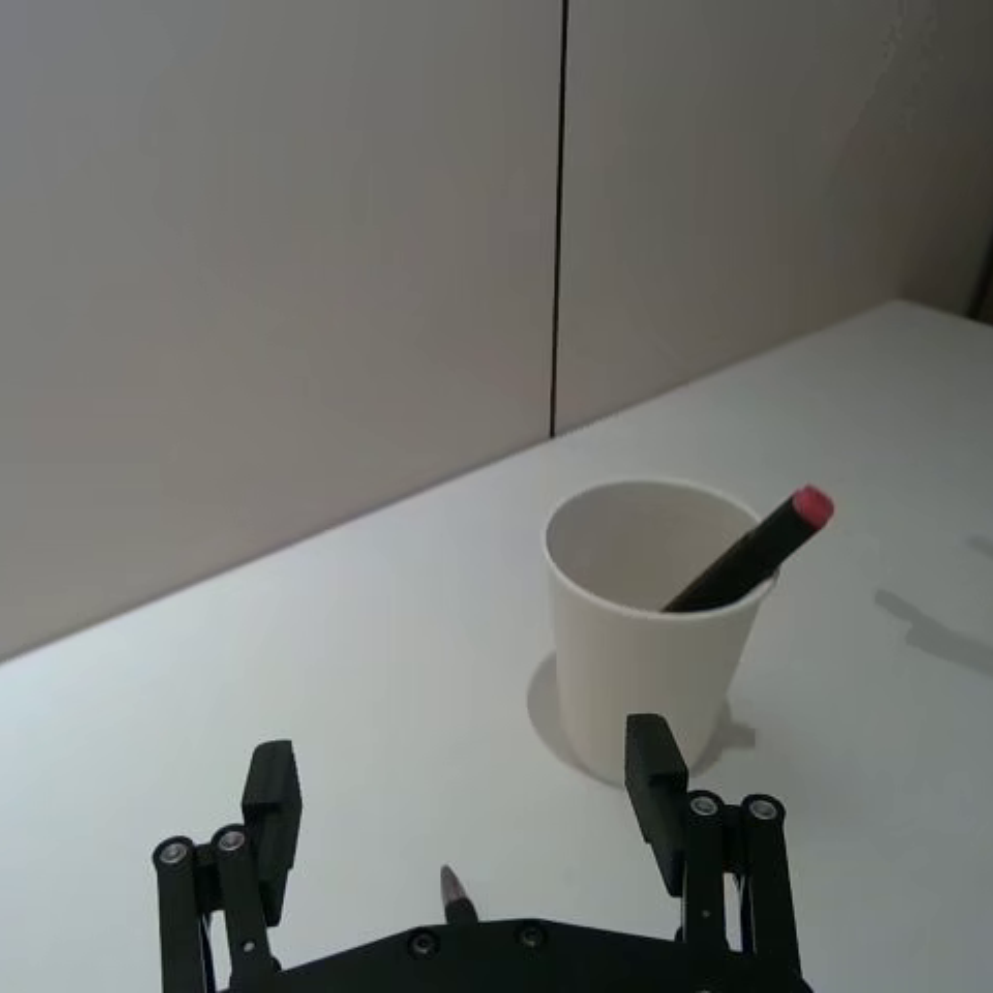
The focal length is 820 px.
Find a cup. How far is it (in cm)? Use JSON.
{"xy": [627, 543], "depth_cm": 35.1}
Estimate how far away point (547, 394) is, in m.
0.576
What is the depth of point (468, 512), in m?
0.532
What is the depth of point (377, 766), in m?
0.369
